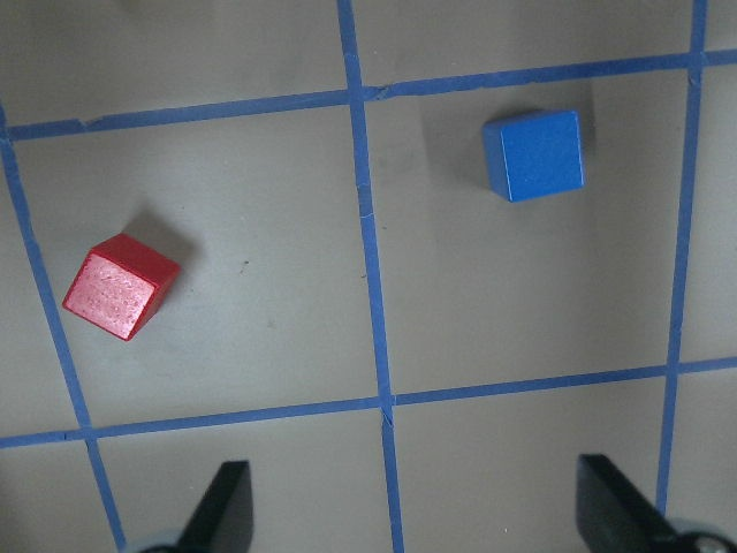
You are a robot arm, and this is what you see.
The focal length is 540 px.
Operator: Which way would a fan aimed from the red block at 123,279 at the blue block at 533,149 push the air, left or right as seen by the camera?
Robot: right
Operator: Which side of the red block at 123,279, right or left as the camera sees it, would you poke so that it slides closer to the blue block at 533,149?
Robot: left
